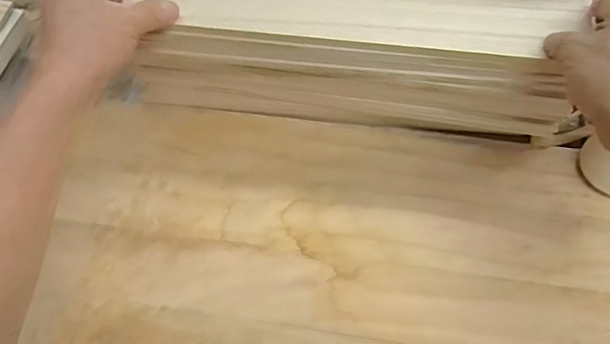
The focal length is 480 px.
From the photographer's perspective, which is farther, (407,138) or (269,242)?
(407,138)

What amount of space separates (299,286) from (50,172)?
20.0 cm

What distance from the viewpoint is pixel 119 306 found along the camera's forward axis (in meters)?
0.384

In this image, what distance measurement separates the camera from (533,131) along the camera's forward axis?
419 millimetres

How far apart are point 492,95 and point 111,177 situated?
1.133ft

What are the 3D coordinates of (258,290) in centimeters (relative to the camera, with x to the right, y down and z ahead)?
(-3.8, 9.6, 38.2)

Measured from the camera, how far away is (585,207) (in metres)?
0.405

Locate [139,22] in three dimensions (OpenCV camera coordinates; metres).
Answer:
(-0.120, -0.108, 0.349)

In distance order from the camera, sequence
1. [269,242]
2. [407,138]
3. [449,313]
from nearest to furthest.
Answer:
1. [449,313]
2. [269,242]
3. [407,138]

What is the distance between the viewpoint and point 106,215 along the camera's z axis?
0.421m

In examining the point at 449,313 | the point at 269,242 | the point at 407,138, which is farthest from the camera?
the point at 407,138

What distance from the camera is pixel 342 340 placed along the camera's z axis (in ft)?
1.189

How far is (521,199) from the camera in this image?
408 millimetres

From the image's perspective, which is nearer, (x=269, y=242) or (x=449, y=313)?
(x=449, y=313)

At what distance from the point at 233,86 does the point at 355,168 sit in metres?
0.139

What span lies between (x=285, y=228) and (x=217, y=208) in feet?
0.209

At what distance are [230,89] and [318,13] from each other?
11.7 centimetres

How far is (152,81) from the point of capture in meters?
0.460

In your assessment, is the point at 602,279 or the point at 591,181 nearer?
the point at 602,279

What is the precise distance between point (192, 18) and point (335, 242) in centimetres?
21.9

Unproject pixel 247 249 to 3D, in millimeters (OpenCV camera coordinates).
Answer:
(-48, 66, 400)

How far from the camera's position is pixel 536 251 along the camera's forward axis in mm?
389

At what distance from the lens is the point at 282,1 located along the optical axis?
39.9cm
